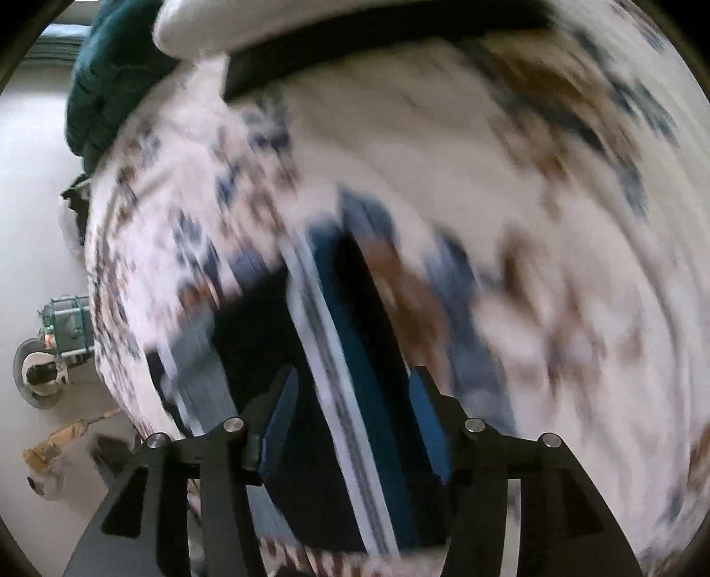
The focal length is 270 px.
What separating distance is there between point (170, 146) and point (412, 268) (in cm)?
29.9

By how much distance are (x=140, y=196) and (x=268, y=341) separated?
284mm

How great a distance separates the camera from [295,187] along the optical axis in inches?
6.67

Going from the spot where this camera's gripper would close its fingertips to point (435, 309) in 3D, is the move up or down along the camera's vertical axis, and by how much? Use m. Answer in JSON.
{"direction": "up", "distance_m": 0.033}

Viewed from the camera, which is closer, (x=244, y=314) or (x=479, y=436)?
(x=479, y=436)

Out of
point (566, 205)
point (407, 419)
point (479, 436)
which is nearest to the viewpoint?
point (479, 436)

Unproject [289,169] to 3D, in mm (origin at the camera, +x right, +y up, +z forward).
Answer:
(-44, 92, 169)

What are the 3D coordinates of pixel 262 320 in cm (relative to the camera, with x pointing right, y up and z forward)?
(-6.5, -1.3, 18.9)

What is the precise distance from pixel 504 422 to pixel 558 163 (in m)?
0.153

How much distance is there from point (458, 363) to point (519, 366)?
0.036 metres

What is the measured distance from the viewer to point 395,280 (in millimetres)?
152

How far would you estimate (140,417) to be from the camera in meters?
0.356

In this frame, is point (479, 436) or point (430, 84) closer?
point (479, 436)

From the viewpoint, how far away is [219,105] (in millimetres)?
186

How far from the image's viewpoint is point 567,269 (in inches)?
4.40

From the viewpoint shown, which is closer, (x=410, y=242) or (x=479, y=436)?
(x=479, y=436)

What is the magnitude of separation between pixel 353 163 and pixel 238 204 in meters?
0.098

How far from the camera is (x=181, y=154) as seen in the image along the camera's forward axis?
8.41 inches

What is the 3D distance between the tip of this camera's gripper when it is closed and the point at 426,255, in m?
0.074

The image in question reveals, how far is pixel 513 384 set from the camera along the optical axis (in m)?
0.131

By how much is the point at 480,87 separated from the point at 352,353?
183 mm

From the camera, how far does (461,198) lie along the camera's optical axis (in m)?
0.131

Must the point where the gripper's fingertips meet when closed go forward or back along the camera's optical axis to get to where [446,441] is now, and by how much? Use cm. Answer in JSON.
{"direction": "back", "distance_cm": 6.3}

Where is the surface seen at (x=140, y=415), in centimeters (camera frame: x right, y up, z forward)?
(-39.2, -20.9, 35.6)

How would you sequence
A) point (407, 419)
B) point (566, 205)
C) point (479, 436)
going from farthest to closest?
point (407, 419) > point (566, 205) > point (479, 436)

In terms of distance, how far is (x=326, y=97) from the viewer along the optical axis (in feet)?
0.496

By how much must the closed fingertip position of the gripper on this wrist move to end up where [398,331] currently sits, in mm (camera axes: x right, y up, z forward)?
(25, 20, 25)
